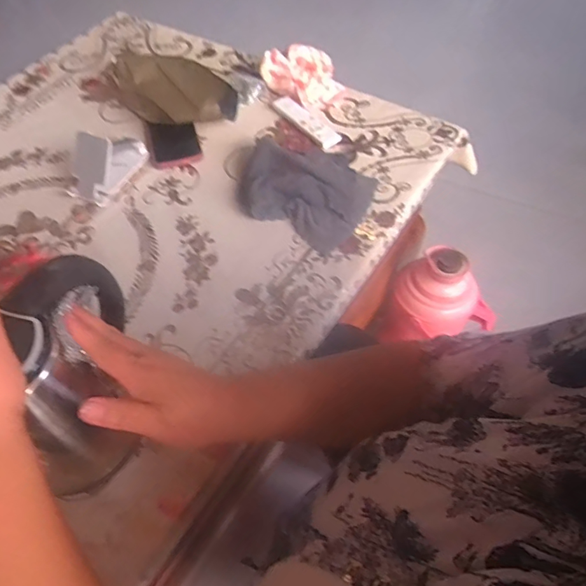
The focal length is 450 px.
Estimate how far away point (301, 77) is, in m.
0.771
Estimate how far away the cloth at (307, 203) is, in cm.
65.8
